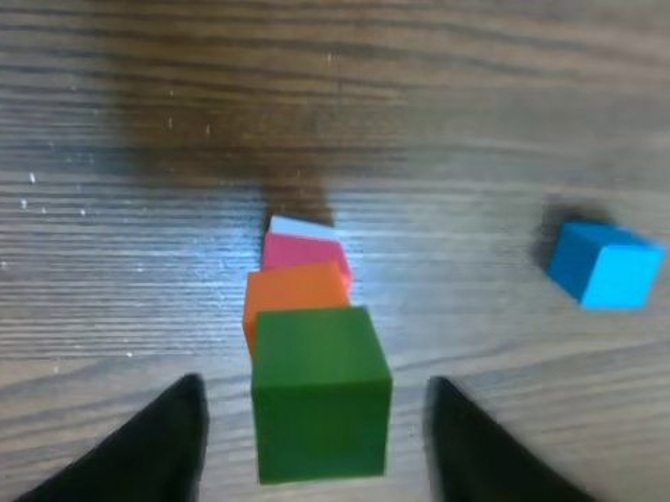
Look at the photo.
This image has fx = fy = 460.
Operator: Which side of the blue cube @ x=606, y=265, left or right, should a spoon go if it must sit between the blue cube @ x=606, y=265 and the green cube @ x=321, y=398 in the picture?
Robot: Left
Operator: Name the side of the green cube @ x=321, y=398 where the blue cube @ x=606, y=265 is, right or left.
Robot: Right
